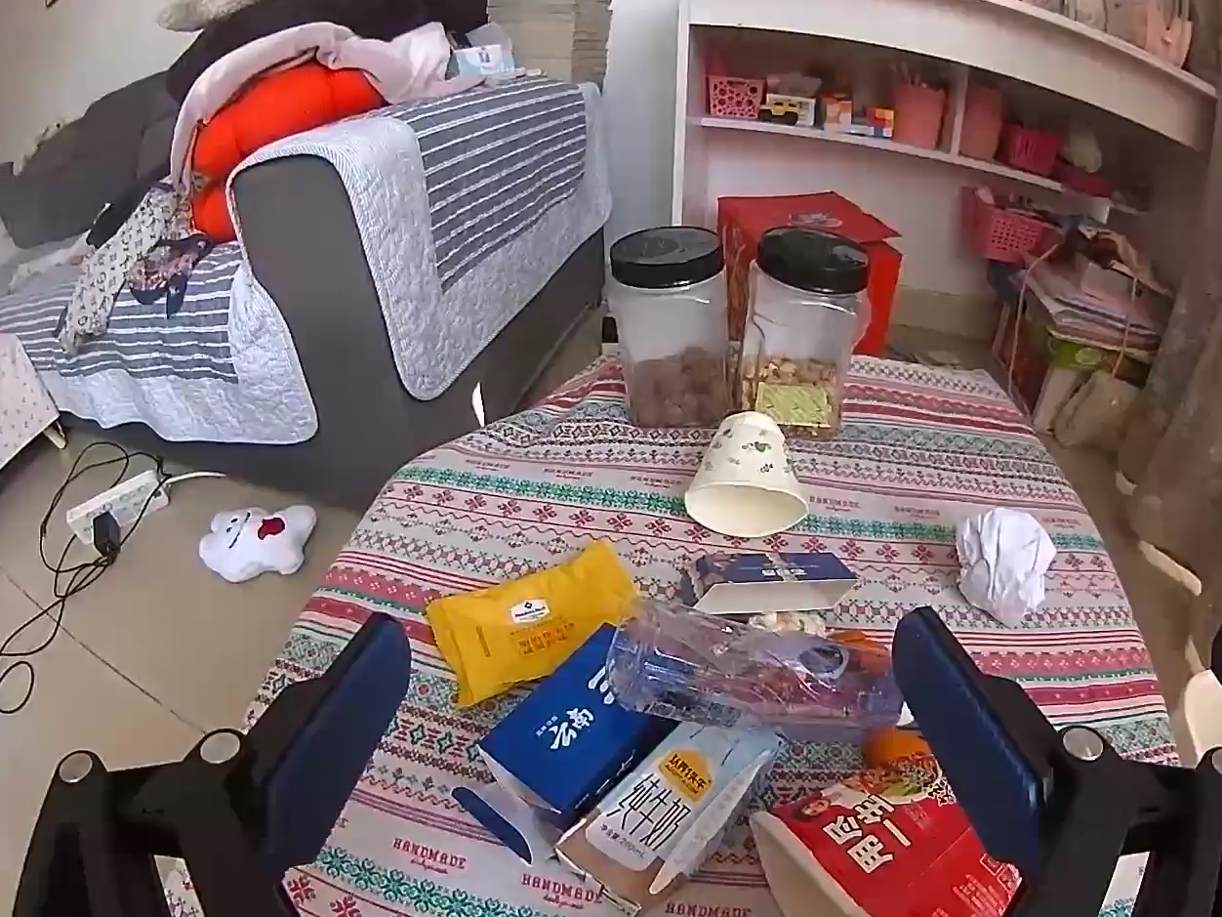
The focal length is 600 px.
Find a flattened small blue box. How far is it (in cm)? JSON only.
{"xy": [772, 579], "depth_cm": 35.1}
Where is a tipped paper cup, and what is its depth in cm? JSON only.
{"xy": [748, 477], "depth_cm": 40.6}
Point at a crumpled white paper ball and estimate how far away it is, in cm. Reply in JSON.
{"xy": [1006, 560], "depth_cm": 34.1}
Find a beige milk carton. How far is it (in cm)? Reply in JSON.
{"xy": [665, 813], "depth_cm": 24.8}
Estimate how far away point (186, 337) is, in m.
0.592
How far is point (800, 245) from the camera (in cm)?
44.9
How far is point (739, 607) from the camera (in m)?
0.345
